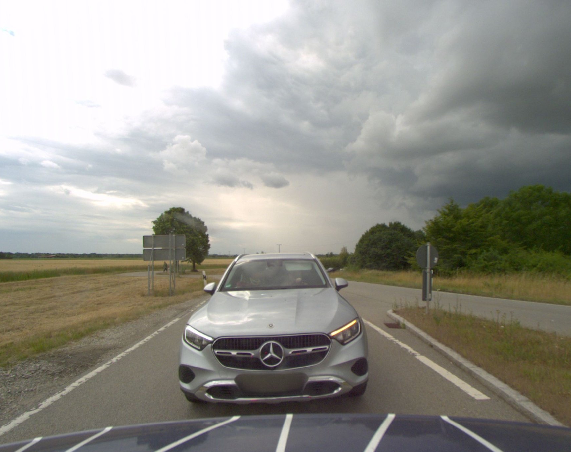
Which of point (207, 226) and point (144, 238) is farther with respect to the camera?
point (207, 226)

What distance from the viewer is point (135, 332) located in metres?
7.04

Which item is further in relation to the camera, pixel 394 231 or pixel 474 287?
pixel 394 231

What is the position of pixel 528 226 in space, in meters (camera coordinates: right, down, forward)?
(20.04, 0.15, 24.66)

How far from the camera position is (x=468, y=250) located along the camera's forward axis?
2359 centimetres

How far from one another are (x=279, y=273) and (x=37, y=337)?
6677 mm

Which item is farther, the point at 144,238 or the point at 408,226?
the point at 408,226

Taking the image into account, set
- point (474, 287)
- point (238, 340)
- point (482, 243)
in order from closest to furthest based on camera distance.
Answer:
point (238, 340) < point (474, 287) < point (482, 243)

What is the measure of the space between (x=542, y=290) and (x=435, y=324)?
35.2ft

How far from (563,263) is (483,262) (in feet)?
16.0

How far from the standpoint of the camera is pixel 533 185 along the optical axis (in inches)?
1043

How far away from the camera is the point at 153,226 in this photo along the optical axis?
37529 mm

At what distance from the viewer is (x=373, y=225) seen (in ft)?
176

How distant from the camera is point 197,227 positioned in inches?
1901

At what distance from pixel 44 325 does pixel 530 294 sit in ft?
61.3

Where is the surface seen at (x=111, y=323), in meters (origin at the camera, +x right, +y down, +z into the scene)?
(-4.84, 2.73, 8.19)

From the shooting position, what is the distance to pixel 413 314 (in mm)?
7583

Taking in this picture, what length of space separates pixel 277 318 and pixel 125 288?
18.5m

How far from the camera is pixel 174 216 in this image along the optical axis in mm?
36804

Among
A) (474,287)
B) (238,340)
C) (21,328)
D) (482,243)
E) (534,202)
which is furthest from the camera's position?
(534,202)

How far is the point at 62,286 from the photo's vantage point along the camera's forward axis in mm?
19407

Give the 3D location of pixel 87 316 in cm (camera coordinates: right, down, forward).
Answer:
(-659, 302, 982)

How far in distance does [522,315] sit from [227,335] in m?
9.28
